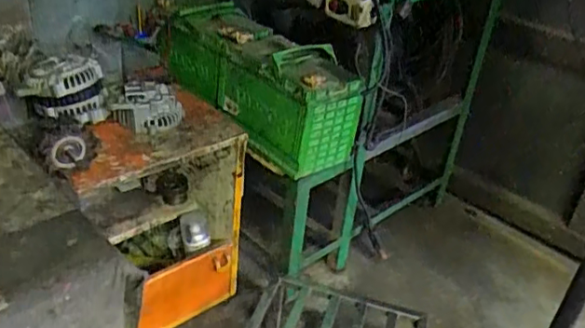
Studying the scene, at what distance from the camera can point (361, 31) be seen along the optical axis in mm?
1153

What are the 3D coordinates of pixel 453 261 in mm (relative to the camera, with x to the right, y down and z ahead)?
(449, 272, 1574)

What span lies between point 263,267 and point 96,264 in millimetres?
787

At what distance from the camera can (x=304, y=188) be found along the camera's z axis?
1.262 metres

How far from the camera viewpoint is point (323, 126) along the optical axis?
1.171m

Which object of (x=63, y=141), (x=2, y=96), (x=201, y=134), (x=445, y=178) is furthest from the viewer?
(x=445, y=178)

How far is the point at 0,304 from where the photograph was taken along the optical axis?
633 mm

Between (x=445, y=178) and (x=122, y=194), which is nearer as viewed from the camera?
(x=122, y=194)

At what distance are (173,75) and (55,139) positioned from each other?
47.3cm

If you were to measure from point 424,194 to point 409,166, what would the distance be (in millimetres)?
111

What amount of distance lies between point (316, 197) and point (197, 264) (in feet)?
1.125

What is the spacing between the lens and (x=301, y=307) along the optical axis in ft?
4.221

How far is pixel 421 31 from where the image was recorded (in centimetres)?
139.2

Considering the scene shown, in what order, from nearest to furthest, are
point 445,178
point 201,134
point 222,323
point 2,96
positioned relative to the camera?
point 2,96, point 201,134, point 222,323, point 445,178

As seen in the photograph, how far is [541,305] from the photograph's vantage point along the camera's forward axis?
1454 mm

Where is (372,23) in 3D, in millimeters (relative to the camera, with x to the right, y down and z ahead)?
(162, -286, 1149)

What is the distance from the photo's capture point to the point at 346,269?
1.524m

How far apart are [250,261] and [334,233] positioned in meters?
0.233

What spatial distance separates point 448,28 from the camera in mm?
1465

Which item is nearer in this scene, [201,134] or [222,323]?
[201,134]

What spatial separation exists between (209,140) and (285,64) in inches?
9.37

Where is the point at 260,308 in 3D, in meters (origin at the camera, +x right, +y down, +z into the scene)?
(-0.065, 0.291, 1.120)
